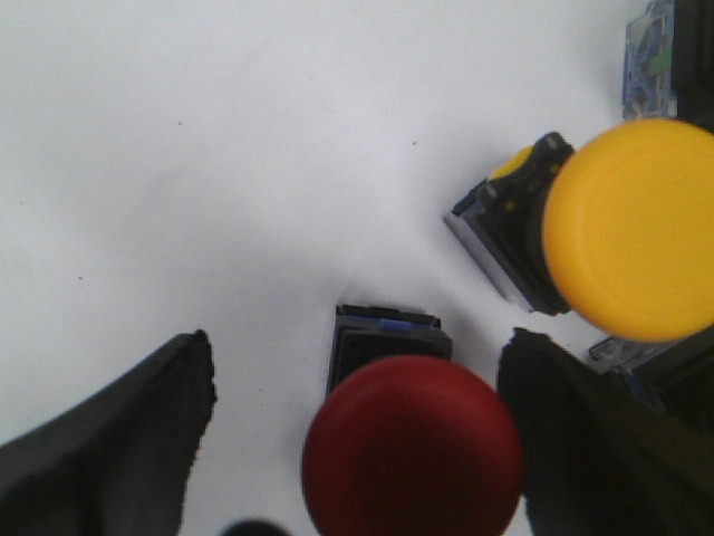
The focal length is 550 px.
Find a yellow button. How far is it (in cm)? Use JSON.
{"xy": [628, 222], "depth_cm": 9.3}
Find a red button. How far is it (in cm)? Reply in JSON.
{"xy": [413, 455], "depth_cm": 9.4}
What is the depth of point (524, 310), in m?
0.169
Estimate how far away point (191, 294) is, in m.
0.163
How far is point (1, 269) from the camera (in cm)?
15.9
